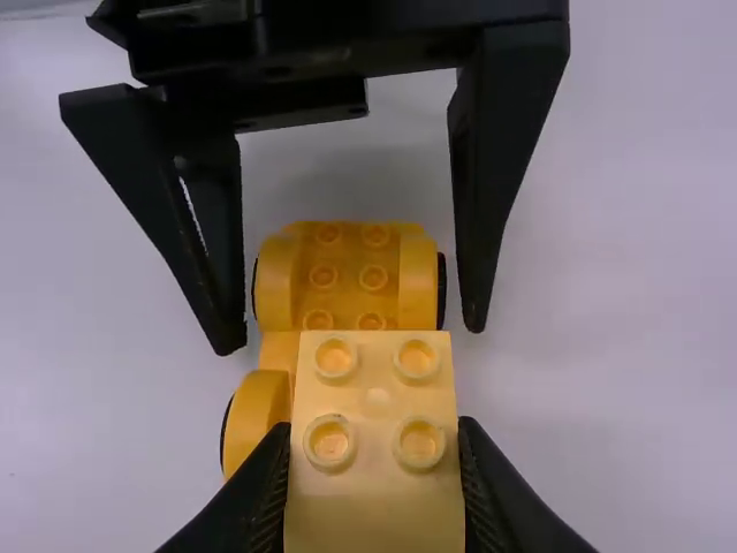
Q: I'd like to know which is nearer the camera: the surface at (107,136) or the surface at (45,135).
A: The surface at (107,136)
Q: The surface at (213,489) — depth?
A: About 5.5 in
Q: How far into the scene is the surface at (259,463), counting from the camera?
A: About 2.9 in
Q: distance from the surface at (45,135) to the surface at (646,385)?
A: About 10.9 in
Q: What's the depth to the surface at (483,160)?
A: About 4.3 in
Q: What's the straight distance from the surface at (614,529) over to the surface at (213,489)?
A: About 4.7 in
